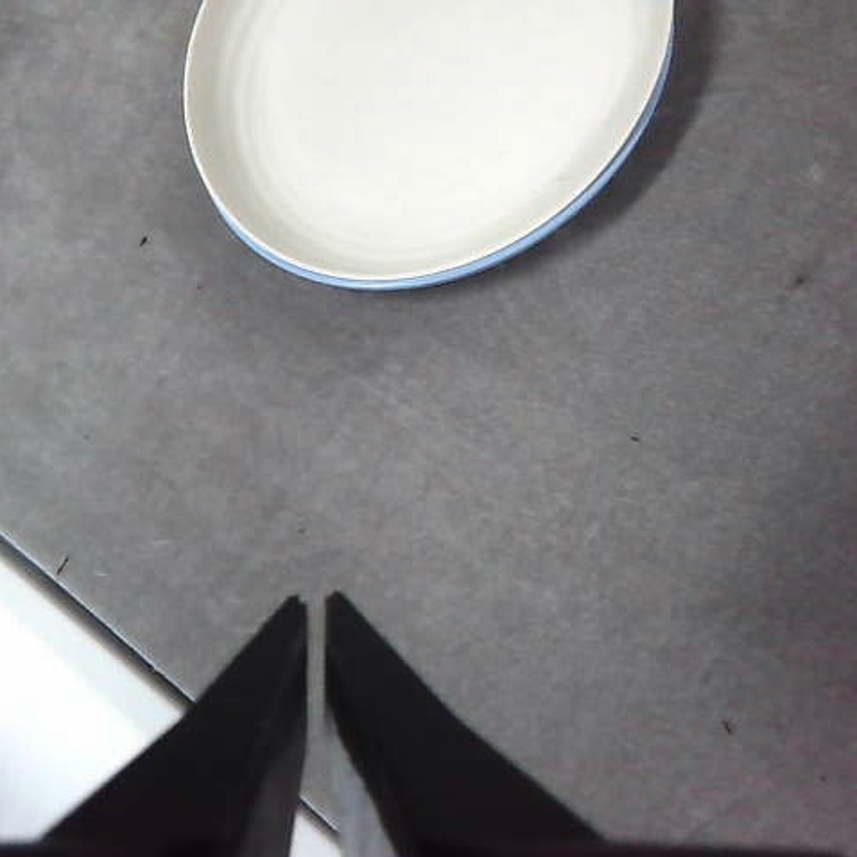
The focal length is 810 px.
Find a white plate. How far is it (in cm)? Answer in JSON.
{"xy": [388, 144], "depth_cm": 35.4}
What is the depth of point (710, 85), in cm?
31.5
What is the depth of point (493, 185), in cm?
32.9
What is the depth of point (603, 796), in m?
0.268
